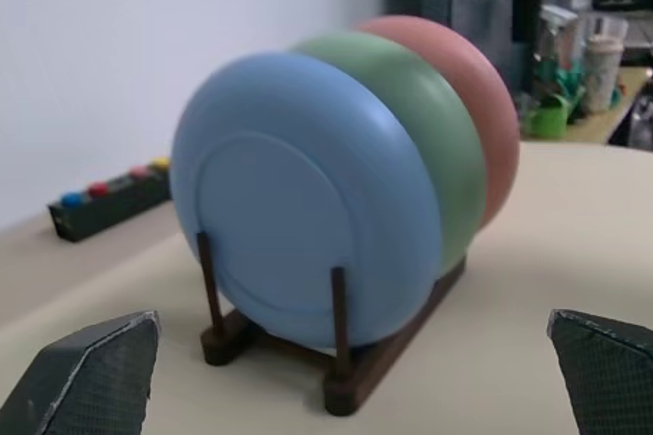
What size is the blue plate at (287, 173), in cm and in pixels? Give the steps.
True span ≈ 17.6 cm
Endpoints: (218, 73), (395, 330)
Span in the image = √((395 − 218)² + (330 − 73)²) = 312 px
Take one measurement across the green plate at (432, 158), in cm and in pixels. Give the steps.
True span ≈ 14.9 cm
Endpoints: (349, 32), (479, 228)
Span in the image = √((479 − 349)² + (228 − 32)²) = 235 px
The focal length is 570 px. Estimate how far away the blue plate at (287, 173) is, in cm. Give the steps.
Depth = focal length × true span / span in the image = 570 × 17.6 / 312 = 32.2 cm
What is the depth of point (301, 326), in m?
0.36
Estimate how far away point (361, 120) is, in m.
0.28
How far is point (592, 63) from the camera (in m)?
1.26
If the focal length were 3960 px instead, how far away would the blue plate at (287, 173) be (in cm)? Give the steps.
Depth = focal length × true span / span in the image = 3960 × 17.6 / 312 = 223.4 cm
